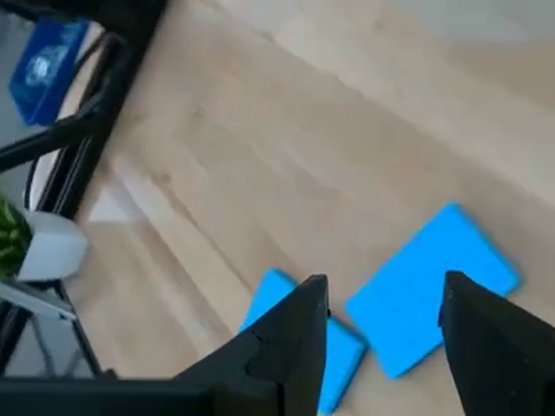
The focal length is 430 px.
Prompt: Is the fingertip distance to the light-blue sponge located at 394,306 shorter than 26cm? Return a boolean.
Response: True

